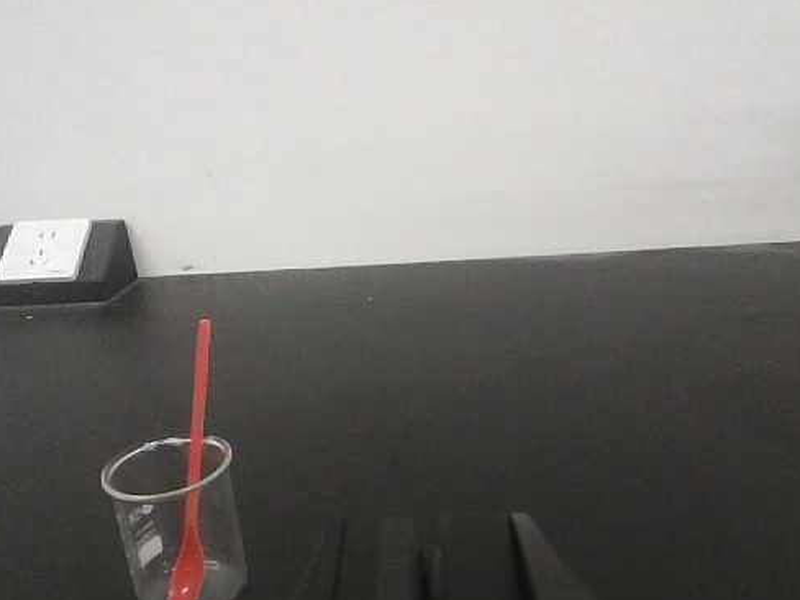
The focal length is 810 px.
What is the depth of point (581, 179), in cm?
89.3
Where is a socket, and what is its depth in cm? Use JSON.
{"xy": [53, 263], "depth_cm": 85.4}
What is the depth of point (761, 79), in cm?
85.3
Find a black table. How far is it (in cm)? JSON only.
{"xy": [638, 420], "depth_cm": 53.4}
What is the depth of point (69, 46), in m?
0.83
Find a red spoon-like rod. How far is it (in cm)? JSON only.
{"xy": [195, 461], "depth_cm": 39.0}
